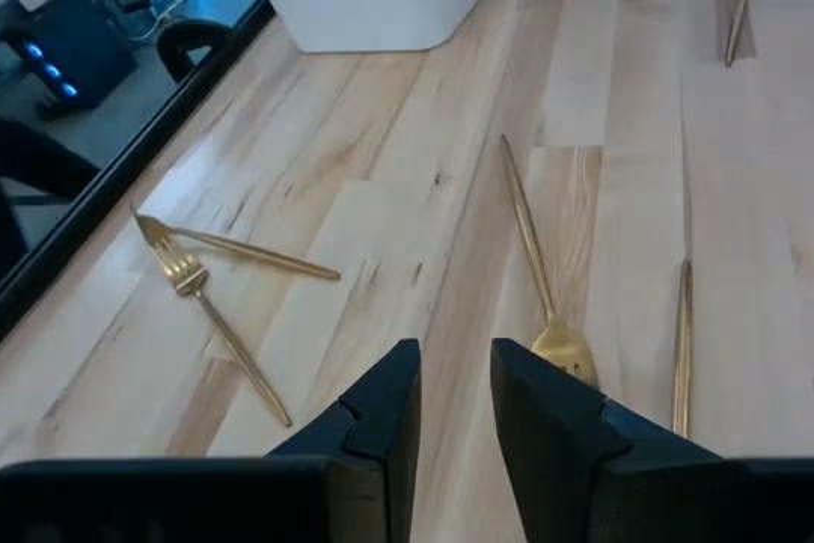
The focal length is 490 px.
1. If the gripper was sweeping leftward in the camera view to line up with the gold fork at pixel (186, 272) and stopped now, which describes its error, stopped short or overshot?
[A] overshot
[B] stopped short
[B] stopped short
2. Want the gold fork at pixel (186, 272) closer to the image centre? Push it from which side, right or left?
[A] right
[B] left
[B] left
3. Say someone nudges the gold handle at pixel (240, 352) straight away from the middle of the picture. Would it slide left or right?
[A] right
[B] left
[B] left
